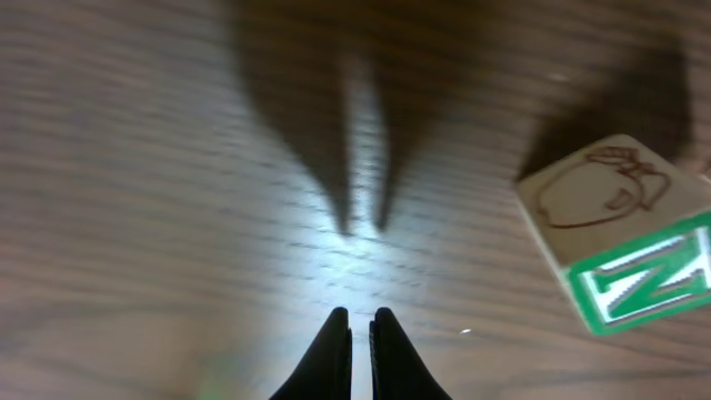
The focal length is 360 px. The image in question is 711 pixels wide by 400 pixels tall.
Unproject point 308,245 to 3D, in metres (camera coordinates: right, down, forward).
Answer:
(-0.015, 0.013, 0.106)

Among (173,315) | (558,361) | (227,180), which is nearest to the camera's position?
(227,180)

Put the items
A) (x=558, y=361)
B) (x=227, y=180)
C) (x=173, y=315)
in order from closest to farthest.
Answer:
(x=227, y=180), (x=173, y=315), (x=558, y=361)

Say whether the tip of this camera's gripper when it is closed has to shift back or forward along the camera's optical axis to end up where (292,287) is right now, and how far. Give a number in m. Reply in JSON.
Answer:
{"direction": "forward", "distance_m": 0.021}

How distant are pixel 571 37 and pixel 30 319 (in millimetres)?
183

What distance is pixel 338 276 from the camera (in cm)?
11.4

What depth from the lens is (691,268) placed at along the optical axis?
0.228 feet

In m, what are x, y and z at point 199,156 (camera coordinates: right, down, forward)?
(-0.039, -0.011, 0.089)

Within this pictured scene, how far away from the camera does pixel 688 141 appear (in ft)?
0.29

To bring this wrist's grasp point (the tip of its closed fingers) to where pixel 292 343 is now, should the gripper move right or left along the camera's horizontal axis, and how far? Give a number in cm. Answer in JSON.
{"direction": "left", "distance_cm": 2.4}

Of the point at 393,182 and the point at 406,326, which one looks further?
the point at 406,326

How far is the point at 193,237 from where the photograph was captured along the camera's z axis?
4.09 inches

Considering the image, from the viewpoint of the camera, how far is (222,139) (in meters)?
0.09

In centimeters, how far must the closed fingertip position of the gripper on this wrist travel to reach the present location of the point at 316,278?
2.4

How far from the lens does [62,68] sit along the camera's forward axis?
0.08 metres

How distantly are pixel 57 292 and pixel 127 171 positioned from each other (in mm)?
61

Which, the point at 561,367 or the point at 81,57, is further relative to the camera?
the point at 561,367

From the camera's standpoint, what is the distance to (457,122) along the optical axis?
0.277 feet

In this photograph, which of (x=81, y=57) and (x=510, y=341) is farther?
(x=510, y=341)

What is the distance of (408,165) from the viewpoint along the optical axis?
91mm

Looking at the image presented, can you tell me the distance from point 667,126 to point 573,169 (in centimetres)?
2.5

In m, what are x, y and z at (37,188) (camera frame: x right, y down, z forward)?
(-0.084, -0.003, 0.093)

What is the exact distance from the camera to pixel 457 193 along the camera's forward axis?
0.10 m

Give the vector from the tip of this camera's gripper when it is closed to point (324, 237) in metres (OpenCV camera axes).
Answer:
(-0.009, -0.023, 0.009)

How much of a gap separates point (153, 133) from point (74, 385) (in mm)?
133

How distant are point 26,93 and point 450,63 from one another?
93 mm

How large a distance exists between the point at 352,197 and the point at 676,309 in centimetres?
7.6
